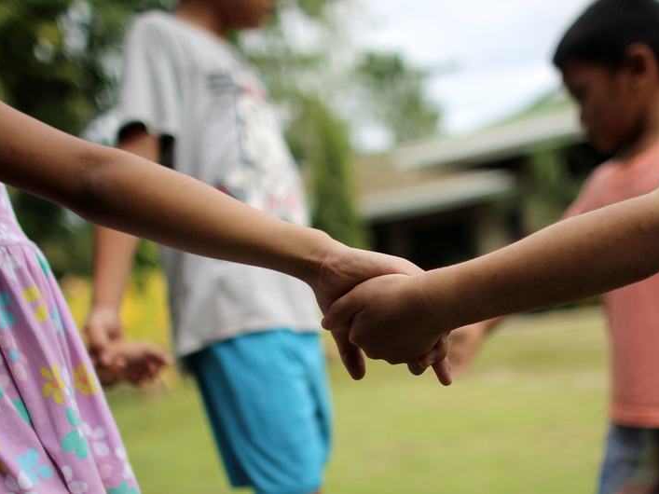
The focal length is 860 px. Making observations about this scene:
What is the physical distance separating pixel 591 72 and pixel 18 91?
9.25ft

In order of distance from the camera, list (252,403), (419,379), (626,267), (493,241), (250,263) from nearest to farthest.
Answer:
(626,267), (250,263), (252,403), (419,379), (493,241)

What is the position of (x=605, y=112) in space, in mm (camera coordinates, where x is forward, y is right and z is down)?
(2368, 768, -375)

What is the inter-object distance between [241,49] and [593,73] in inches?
156

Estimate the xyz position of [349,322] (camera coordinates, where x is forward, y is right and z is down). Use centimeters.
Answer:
(130, 3, 11)

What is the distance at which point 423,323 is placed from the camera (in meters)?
1.20

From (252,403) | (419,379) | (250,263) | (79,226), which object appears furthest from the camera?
(419,379)

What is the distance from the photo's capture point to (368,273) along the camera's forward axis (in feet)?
4.14

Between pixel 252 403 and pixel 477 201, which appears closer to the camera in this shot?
pixel 252 403

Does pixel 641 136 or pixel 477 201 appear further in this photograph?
pixel 477 201

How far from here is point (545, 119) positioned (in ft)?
43.6

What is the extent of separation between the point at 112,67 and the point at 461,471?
8.88ft

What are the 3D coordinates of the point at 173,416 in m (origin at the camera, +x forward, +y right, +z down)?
(7.72, -1.37, 1.49)

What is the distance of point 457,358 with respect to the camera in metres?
2.37

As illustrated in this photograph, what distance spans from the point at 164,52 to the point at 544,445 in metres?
3.35

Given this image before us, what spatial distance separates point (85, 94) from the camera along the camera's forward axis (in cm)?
437

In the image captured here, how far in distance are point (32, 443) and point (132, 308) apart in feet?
29.9

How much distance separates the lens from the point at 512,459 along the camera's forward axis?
4.41 m

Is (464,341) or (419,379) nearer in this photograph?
(464,341)

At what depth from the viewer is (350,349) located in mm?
1371

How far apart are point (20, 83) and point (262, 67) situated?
4.00 m

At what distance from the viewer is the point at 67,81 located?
13.7 ft

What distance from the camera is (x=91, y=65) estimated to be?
14.4 ft
